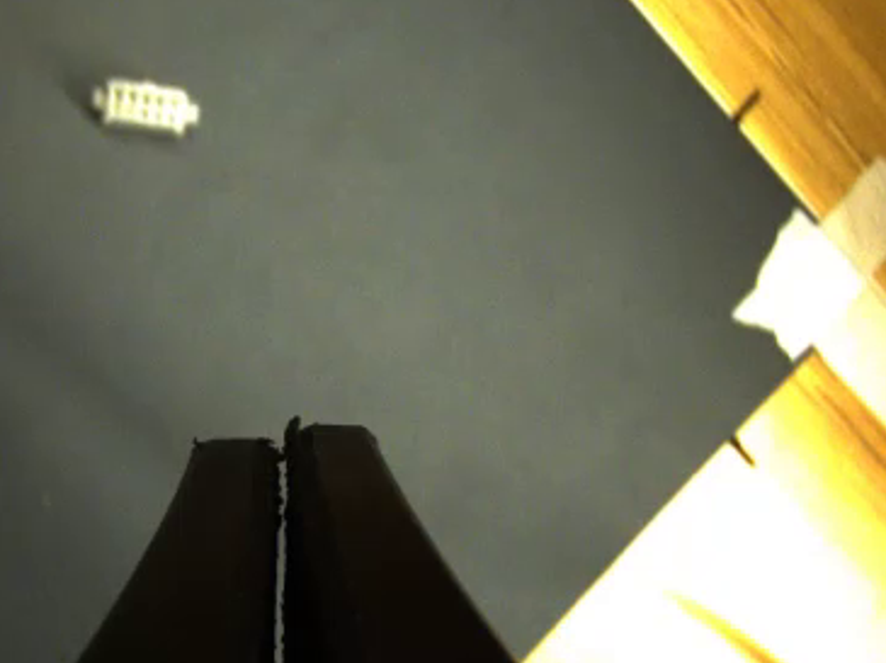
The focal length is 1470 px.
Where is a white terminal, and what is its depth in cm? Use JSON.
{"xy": [127, 100], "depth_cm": 37.3}
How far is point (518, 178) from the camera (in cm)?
40.4
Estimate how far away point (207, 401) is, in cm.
39.6
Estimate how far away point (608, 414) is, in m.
0.417
